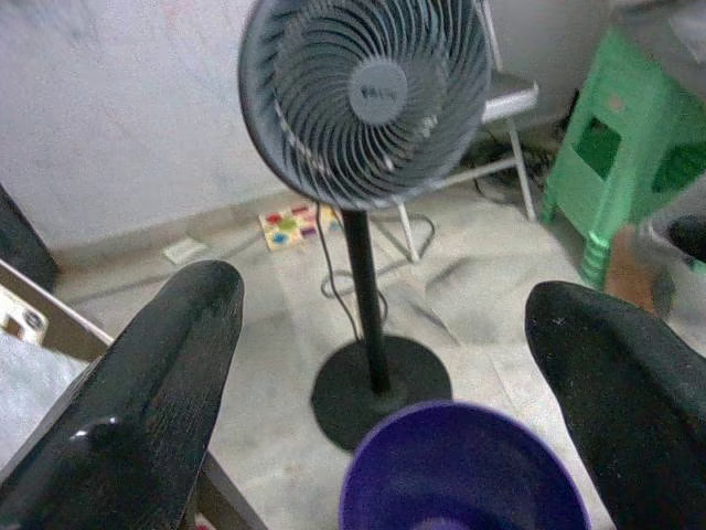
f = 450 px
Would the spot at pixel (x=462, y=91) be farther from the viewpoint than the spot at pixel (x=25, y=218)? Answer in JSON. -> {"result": false}
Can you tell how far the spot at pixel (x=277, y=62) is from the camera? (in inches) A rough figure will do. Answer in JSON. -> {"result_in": 16}
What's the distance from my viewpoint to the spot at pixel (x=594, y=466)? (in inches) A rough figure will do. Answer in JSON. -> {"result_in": 3}
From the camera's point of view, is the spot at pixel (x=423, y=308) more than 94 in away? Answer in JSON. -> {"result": false}
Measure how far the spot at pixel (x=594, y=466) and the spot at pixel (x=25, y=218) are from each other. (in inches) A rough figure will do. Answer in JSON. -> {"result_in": 60}
